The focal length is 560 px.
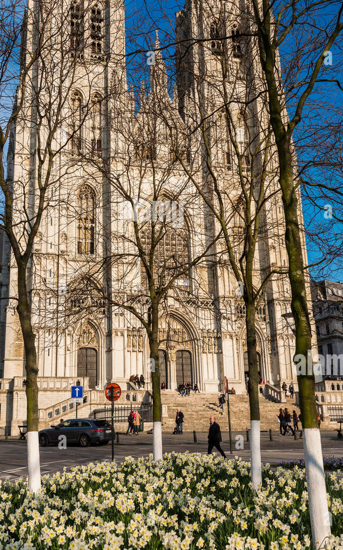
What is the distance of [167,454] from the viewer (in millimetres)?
13078

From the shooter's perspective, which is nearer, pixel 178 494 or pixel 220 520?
pixel 220 520

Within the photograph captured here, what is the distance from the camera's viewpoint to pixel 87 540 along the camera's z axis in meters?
5.43

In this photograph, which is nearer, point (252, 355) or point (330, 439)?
point (252, 355)

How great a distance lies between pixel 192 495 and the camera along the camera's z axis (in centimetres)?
793

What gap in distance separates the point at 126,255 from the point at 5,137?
439 centimetres

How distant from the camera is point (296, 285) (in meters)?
5.84

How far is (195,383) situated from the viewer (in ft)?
134

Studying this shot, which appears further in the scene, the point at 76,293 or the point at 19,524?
the point at 76,293

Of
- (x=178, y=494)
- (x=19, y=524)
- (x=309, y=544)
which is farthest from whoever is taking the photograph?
(x=178, y=494)

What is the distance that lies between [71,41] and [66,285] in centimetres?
631

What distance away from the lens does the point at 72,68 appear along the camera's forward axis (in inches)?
412

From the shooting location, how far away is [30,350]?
31.4 ft

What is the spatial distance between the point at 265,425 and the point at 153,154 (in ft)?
80.4

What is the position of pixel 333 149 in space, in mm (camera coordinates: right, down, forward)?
(2570, -1996, 8865)

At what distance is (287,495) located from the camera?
7.74 metres

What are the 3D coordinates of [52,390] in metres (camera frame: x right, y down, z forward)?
(-7.21, 6.92, 34.08)

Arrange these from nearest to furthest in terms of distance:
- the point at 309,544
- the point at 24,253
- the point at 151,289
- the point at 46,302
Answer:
the point at 309,544 → the point at 24,253 → the point at 151,289 → the point at 46,302

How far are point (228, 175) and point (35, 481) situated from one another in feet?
70.7

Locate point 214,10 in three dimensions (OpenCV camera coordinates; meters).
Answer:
(1.00, -6.22, 12.87)

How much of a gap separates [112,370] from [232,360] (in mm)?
8998

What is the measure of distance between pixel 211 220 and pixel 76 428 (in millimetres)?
16285

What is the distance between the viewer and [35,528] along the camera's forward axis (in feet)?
19.3
